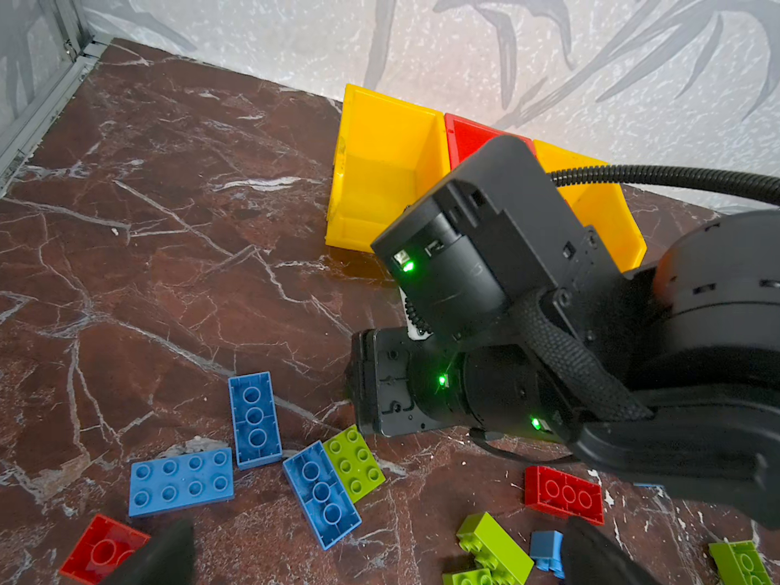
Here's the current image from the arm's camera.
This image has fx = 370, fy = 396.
Suppose a bug flipped the camera feed horizontally. Would the blue lego at pixel (332, 515) then show up to the left or right of the red lego at pixel (108, 543)? left
If a robot sorting these two by position mixed up its rule and ordered them right-to-left instead of left-to-right, which comes first, the blue lego at pixel (332, 515) or the red lego at pixel (108, 543)? the blue lego
